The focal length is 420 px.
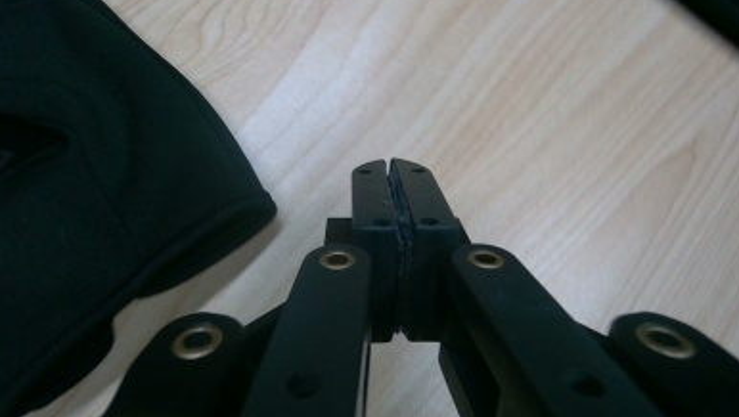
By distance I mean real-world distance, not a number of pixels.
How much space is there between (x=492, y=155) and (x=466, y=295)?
85mm

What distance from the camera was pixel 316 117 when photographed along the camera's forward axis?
0.142 m

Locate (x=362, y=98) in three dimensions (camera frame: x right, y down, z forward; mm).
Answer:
(-2, -39, 147)

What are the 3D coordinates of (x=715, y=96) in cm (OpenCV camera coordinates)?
(13.5, -4.4, 16.3)

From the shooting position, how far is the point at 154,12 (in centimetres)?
15.2

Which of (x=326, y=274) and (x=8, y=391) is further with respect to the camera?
(x=8, y=391)

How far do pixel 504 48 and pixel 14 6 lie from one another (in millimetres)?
173

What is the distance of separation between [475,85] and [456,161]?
1.32 inches

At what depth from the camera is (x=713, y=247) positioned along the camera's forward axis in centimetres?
14.0

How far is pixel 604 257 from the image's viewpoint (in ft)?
0.444

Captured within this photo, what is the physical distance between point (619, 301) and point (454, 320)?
0.262 feet

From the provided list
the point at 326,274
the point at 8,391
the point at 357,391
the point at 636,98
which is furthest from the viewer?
the point at 636,98

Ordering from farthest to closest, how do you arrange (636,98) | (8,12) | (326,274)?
(636,98), (8,12), (326,274)

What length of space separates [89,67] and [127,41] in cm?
1.6

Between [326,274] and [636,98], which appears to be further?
[636,98]

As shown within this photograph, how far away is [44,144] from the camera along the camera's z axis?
11.4 cm

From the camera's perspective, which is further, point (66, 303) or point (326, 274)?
point (66, 303)

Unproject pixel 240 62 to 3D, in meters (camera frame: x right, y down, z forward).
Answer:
(-0.047, -0.053, 0.148)

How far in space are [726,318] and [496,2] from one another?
138mm

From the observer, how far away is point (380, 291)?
0.085 metres

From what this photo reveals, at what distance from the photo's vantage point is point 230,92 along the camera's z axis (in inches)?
5.62

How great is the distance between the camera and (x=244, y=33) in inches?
5.99

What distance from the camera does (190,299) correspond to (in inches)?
4.63
